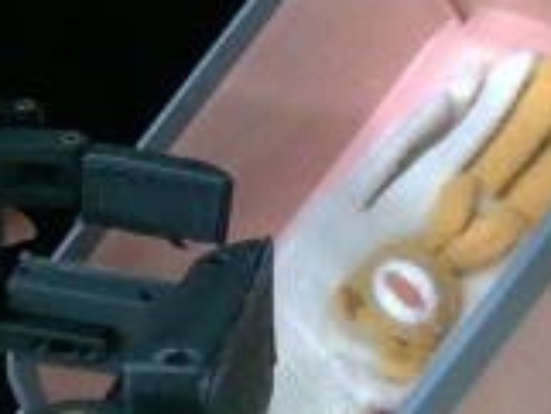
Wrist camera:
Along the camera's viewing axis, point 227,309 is 8.3 cm out.
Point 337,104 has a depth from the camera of 36.1 cm.
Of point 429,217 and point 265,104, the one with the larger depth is point 265,104.
